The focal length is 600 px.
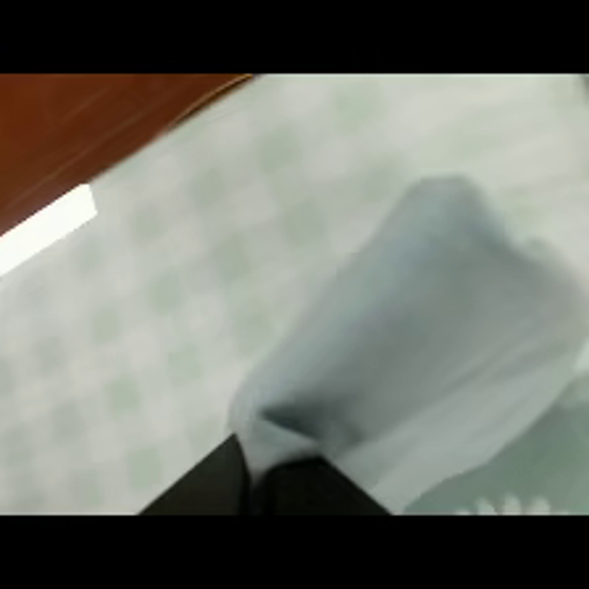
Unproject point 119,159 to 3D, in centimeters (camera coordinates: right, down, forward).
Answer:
(-14.9, -18.5, 66.2)

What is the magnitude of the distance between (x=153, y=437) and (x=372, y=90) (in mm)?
401

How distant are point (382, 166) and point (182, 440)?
1.078 ft

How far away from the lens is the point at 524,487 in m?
0.46

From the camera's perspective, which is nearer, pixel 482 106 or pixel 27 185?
pixel 482 106

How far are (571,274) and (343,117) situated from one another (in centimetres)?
24.3

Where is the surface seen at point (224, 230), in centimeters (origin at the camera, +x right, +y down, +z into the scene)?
(-3.1, -9.8, 60.6)

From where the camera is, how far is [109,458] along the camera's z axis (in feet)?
2.12

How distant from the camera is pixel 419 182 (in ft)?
1.74

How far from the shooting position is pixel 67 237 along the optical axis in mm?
686

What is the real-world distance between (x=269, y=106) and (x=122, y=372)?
31.3 cm

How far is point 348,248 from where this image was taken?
55.3 centimetres

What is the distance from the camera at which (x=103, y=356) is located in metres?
0.66

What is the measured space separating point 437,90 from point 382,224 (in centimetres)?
12.4

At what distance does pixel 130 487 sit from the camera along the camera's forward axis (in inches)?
24.94

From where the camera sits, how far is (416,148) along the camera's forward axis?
0.53m

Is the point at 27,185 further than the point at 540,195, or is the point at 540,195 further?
the point at 27,185

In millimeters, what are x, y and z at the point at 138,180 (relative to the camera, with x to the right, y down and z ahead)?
(-127, -159, 650)

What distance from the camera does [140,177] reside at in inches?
25.53

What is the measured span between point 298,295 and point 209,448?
0.577ft
